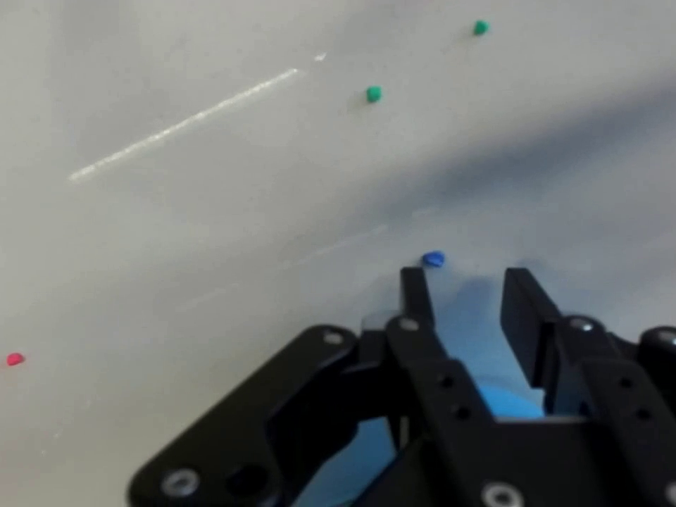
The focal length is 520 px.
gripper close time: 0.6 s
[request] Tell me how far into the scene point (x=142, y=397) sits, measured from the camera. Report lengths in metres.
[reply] 0.223
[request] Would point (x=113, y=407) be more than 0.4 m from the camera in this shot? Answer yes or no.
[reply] no
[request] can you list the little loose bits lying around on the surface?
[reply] there are two green bits, a blue one and a red one.
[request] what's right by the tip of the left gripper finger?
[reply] a small blue bit
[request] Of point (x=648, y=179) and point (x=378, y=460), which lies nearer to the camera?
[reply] point (x=648, y=179)
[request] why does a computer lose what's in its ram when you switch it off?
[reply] ram is volatile, so it needs power to hold on to its data.
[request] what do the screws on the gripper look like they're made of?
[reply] they look like they're made of metal.
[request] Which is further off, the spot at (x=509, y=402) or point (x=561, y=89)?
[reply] spot at (x=509, y=402)
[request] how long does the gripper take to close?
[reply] it takes 0.6 s to close.
